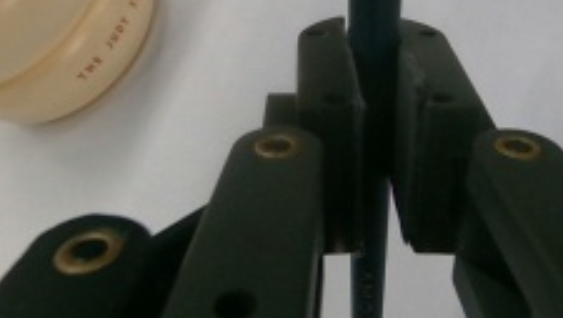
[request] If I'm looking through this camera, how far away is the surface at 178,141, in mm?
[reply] Its depth is about 222 millimeters.
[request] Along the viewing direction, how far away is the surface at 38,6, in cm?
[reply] The camera is 20.4 centimeters from the surface at 38,6.
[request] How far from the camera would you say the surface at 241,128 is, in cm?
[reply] About 21.1 centimeters.
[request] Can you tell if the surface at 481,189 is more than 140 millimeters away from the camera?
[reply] Nope.
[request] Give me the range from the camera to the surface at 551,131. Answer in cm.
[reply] Maybe 15.8 centimeters.
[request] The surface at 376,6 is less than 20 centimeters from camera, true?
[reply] Yep.
